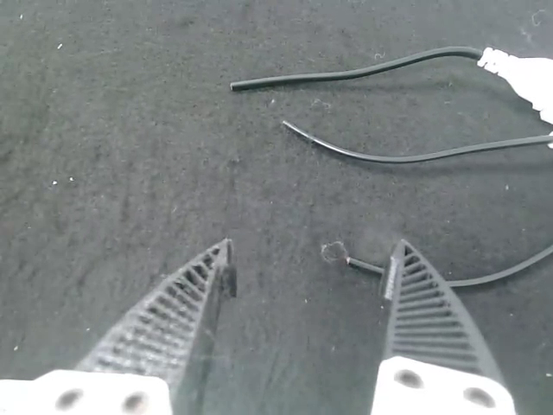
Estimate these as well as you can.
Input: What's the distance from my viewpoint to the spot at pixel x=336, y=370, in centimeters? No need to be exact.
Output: 16 cm.
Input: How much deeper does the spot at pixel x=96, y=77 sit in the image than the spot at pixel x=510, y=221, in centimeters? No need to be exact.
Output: 4 cm.
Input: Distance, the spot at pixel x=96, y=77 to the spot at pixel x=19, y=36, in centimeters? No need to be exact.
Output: 6 cm.
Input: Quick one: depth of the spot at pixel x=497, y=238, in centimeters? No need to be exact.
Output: 18 cm.
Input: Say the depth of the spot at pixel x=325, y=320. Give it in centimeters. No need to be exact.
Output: 17 cm.
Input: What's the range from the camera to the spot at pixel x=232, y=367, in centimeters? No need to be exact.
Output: 16 cm.
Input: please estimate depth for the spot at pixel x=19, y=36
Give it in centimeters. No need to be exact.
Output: 23 cm.
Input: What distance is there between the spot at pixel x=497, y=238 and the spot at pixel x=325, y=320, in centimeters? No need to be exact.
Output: 9 cm.
